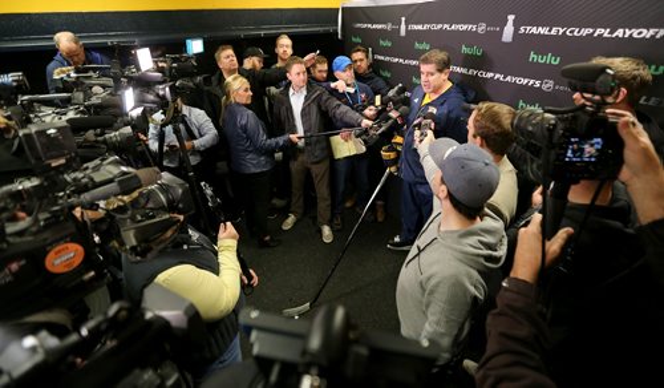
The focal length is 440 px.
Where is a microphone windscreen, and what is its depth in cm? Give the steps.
Position in the image: (583, 72)
Opposite edges: (561, 72), (610, 68)
Size in the image = sqrt((610 - 561)^2 + (72 - 68)^2) = 49 px
Real size: about 11.0 cm
Depth = focal length * real size / size in the image = 440 * 11.0 / 49 = 98.8 cm
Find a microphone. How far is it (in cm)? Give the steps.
Position in the image: (122, 185)
Opposite edges: (81, 201), (160, 172)
Size in the image = sqrt((160 - 81)^2 + (201 - 172)^2) = 84 px
Real size: about 21.2 cm
Depth = focal length * real size / size in the image = 440 * 21.2 / 84 = 111.0 cm
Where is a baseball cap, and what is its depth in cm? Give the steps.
Position in the image: (465, 170)
Opposite edges: (436, 140), (490, 197)
Size in the image = sqrt((490 - 436)^2 + (197 - 140)^2) = 79 px
Real size: about 22.3 cm
Depth = focal length * real size / size in the image = 440 * 22.3 / 79 = 124.2 cm
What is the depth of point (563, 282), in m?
1.169
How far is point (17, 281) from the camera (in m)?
0.943
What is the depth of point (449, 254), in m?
1.252
